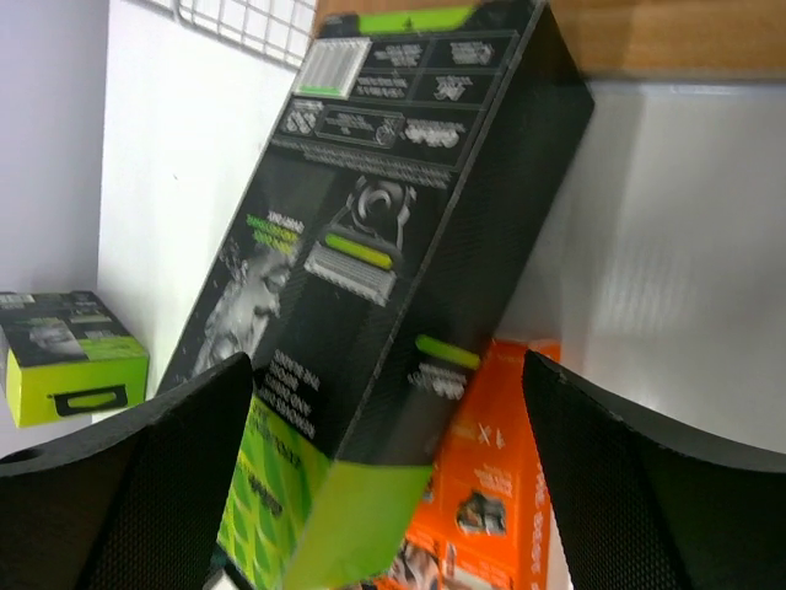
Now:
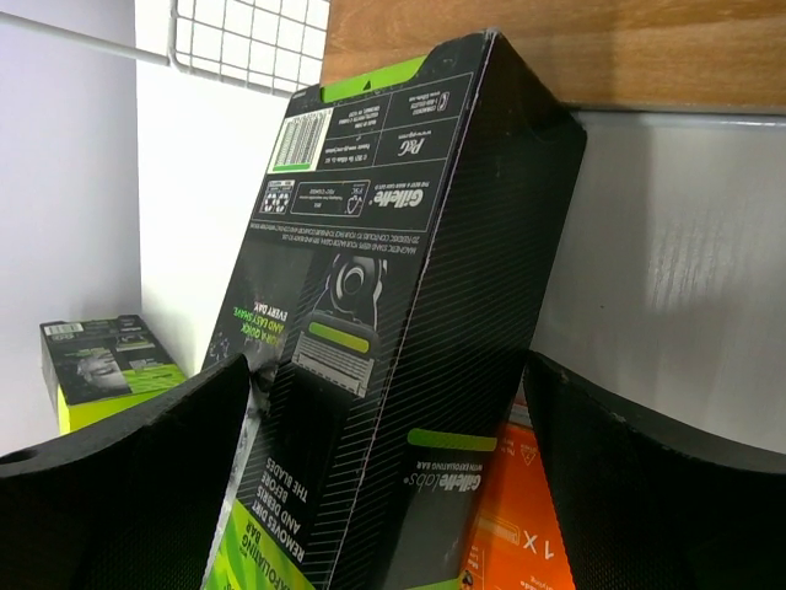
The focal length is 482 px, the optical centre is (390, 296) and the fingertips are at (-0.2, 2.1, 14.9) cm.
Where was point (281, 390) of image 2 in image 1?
[292, 293]
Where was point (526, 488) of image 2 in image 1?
[492, 391]
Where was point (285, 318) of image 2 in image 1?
[300, 229]
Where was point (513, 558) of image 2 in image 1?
[470, 451]
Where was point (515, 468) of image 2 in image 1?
[486, 375]
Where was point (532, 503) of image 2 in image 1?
[494, 403]
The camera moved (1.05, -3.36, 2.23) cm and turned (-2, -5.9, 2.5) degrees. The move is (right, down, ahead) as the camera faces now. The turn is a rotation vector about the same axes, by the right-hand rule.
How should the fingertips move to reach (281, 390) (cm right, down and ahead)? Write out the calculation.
In image 1: (292, 293)
Lens distortion: small
With the camera's turn undone = (292, 293) rotated by (2, 5.9, -2.5) degrees = (342, 279)
Disparity in y = 279 - 390 = -111 px
Pixels from centre = 279 - 296 = -17 px
Depth = (focal length * move down - pixels from centre * move ahead) / disparity = (482 * (-3.36) - (-17) * 2.23) / (-111) = (-1619.52 - (-37.91)) / (-111) = -1581.61 / (-111) = 14.2 cm
Right of the camera = (x - centre x) * depth / focal length = (281 - 390) * 14.2 / 482 = -3.2 cm
Down from the camera = (y - centre y) * depth / focal length = (390 - 296) * 14.2 / 482 = 2.8 cm
Offset = (right, down, depth) - fingertips = (-3.2, 2.8, 14.2) - (-0.2, 2.1, 14.9) = (-3.0, 0.7, -0.7) cm
Between the fingers? maybe
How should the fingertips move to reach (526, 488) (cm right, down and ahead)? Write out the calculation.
In image 1: (492, 391)
Lens distortion: small
With the camera's turn undone = (492, 391) rotated by (2, 5.9, -2.5) degrees = (548, 370)
Disparity in y = 370 - 488 = -118 px
Pixels from centre = 370 - 296 = 74 px
Depth = (focal length * move down - pixels from centre * move ahead) / disparity = (482 * (-3.36) - 74 * 2.23) / (-118) = (-1619.52 - 165.02) / (-118) = -1784.54 / (-118) = 15.1 cm
Right of the camera = (x - centre x) * depth / focal length = (526 - 390) * 15.1 / 482 = 4.3 cm
Down from the camera = (y - centre y) * depth / focal length = (488 - 296) * 15.1 / 482 = 6.0 cm
Offset = (right, down, depth) - fingertips = (4.3, 6.0, 15.1) - (-0.2, 2.1, 14.9) = (4.5, 3.9, 0.2) cm
Between the fingers? no
